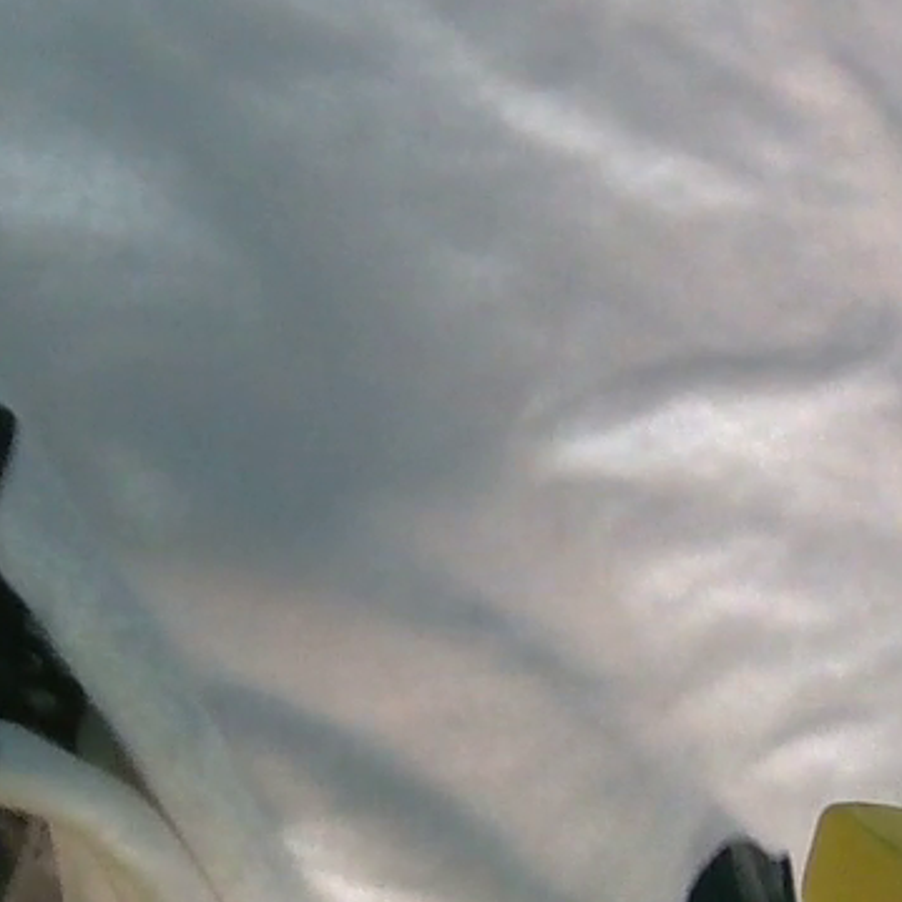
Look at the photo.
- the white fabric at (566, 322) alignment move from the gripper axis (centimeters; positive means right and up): 2, 3
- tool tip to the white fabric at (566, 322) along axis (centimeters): 6
